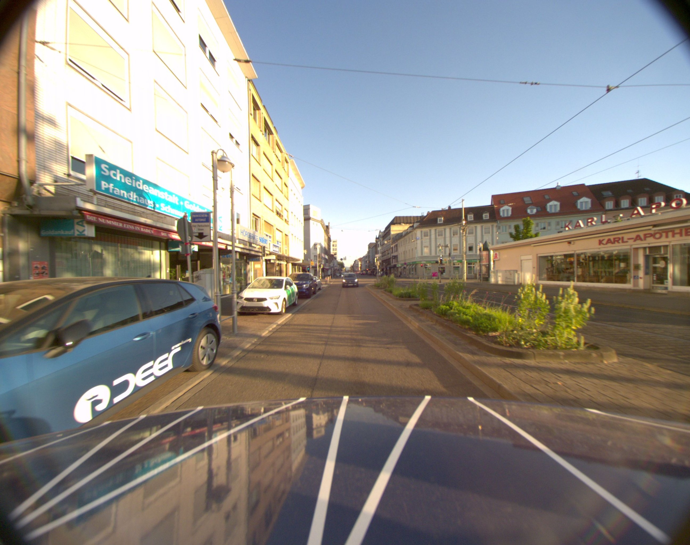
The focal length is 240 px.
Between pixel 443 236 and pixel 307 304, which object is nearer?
pixel 307 304

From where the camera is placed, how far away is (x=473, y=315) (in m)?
6.56

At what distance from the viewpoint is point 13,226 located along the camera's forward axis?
17.4ft

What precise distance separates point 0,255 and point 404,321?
9.68 metres

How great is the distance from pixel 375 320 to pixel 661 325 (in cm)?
817

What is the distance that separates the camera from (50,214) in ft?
17.1

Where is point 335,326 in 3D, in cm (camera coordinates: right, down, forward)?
(-35, 162, 765)

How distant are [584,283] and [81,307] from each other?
76.0 feet

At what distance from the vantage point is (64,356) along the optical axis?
6.28ft

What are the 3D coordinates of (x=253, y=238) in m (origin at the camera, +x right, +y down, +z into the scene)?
(-5.86, -2.35, 15.29)

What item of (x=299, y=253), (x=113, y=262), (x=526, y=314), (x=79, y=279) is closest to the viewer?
(x=526, y=314)

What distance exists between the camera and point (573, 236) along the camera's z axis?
16513 millimetres

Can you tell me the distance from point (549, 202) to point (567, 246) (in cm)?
3648

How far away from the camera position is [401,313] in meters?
8.74

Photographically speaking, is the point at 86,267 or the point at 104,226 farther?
the point at 86,267

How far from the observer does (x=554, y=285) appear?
1863 cm

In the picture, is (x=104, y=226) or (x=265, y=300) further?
(x=265, y=300)

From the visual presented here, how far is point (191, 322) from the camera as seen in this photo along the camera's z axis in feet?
12.4

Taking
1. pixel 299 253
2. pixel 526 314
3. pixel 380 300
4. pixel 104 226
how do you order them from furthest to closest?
1. pixel 299 253
2. pixel 380 300
3. pixel 104 226
4. pixel 526 314

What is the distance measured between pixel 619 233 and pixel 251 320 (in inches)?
795

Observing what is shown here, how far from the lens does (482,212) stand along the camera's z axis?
1979 inches

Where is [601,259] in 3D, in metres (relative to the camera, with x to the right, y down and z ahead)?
(19.79, -1.22, 18.82)

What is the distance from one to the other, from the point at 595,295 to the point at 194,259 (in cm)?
2303
